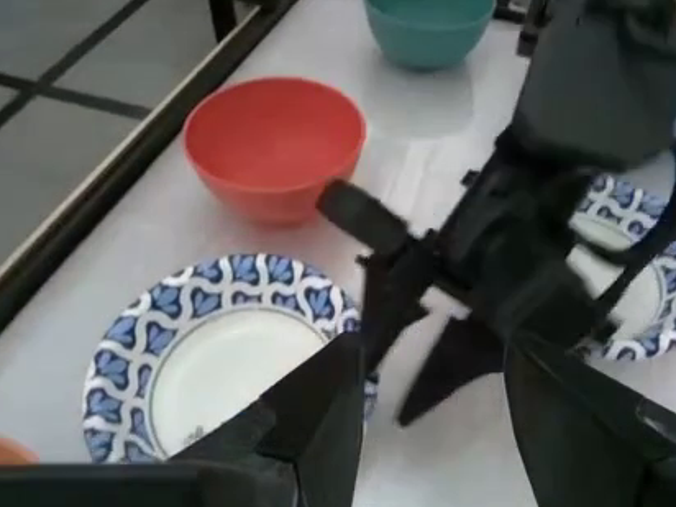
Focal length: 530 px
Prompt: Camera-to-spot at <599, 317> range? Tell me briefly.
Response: 24.2 cm or so.

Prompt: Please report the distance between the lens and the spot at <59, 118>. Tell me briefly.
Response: Close to 189.9 cm.

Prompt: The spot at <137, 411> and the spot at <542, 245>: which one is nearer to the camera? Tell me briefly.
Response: The spot at <542, 245>.

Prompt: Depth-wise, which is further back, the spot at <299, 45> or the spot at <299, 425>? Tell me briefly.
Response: I'd go with the spot at <299, 45>.

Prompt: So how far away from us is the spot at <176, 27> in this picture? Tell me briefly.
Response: Roughly 231.6 cm.

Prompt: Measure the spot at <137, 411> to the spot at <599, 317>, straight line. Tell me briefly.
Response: Straight line: 29.6 cm.

